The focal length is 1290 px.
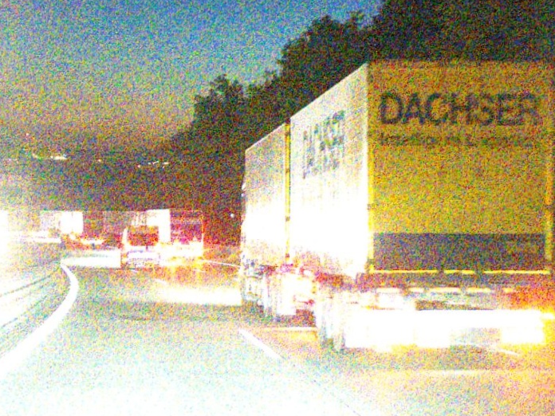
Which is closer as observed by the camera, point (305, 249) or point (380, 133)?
point (380, 133)

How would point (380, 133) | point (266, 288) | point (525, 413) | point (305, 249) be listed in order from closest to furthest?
1. point (525, 413)
2. point (380, 133)
3. point (305, 249)
4. point (266, 288)

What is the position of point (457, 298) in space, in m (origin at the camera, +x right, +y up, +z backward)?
(2.36, -1.14, -17.07)

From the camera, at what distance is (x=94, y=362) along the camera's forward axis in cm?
1830

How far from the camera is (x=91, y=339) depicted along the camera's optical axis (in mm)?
22946

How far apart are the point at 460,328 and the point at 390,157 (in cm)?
345

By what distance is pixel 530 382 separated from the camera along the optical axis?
15.7m

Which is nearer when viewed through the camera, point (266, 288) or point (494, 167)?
point (494, 167)

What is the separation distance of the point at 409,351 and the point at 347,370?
3392mm

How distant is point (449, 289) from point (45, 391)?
18.5ft

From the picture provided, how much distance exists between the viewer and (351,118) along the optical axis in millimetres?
18480

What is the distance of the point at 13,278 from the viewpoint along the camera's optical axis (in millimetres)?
24854

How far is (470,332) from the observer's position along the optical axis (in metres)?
16.5

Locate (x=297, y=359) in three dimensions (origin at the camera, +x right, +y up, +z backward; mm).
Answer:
(275, -2106, -18755)

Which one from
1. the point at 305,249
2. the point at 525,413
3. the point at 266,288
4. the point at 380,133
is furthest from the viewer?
the point at 266,288

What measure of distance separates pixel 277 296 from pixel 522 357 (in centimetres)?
1043

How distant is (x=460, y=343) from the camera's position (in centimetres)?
1647

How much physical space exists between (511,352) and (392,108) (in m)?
3.74

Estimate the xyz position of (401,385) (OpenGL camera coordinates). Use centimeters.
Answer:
(145, -199, -1524)

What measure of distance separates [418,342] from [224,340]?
6853 mm

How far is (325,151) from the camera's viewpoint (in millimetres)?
21024

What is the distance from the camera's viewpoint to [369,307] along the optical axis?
16395 millimetres
